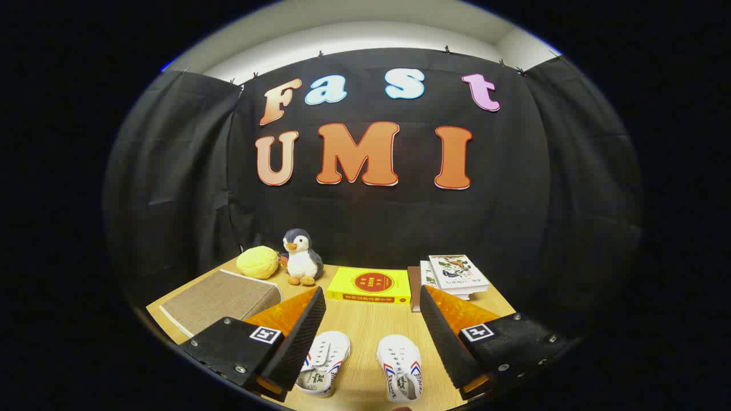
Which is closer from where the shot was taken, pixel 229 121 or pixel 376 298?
pixel 376 298

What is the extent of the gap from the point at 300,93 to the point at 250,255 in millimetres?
924

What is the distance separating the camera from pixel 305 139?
781mm

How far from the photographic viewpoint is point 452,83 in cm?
61.7

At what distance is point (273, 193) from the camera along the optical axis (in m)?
0.865

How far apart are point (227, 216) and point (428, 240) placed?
1140 millimetres

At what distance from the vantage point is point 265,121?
0.804 m

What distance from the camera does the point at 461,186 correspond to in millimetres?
716

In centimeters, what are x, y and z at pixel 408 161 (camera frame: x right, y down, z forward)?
(14.8, -23.9, 73.0)

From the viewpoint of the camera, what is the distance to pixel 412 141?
711 mm

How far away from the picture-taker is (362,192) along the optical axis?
2.566 ft

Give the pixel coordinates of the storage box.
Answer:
(220,299)

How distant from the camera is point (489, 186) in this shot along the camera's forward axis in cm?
69.3

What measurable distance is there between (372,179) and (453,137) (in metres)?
0.409

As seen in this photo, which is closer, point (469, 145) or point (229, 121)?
point (469, 145)

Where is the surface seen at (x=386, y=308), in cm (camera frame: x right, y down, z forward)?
(4.3, 31.3, 46.9)

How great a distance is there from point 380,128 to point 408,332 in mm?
824

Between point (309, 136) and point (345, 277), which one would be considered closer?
point (345, 277)
